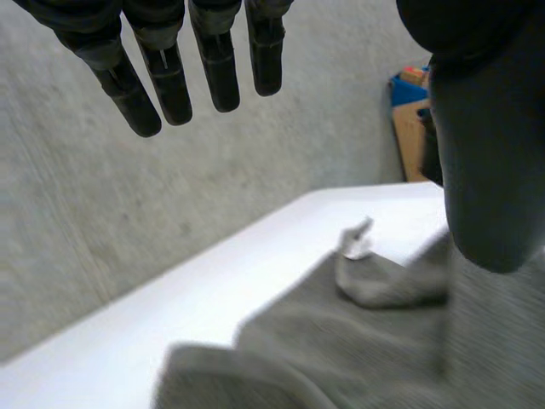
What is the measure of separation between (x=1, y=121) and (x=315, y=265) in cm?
58.1

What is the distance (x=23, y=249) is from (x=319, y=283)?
51.5 centimetres

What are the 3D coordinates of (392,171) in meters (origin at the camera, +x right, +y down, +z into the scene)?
(0.489, -0.146, 1.363)

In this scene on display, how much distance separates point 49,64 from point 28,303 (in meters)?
0.433

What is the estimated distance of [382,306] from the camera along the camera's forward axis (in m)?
0.360

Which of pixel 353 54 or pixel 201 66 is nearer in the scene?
pixel 201 66

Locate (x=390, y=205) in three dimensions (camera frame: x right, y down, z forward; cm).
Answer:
(24.0, -0.3, 68.4)

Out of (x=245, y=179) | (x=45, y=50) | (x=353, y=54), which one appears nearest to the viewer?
(x=45, y=50)

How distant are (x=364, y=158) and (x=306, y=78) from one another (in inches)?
14.79

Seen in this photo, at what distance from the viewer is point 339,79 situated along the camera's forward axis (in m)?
1.150

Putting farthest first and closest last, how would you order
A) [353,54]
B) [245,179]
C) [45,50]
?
[353,54], [245,179], [45,50]

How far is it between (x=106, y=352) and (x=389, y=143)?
121.8 centimetres

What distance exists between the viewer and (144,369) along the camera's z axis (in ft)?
1.368

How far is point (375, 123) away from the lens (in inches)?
50.80

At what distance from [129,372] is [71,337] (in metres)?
0.226

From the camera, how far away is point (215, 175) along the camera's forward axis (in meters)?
0.828

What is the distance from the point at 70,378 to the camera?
0.450 metres

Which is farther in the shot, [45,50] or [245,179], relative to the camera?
[245,179]

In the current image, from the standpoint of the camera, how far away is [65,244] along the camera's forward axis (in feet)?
2.033

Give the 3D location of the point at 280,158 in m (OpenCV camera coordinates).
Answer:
(0.021, -0.143, 0.969)

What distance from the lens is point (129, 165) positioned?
0.697 meters

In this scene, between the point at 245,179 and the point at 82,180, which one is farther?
the point at 245,179

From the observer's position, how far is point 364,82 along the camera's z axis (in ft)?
4.094
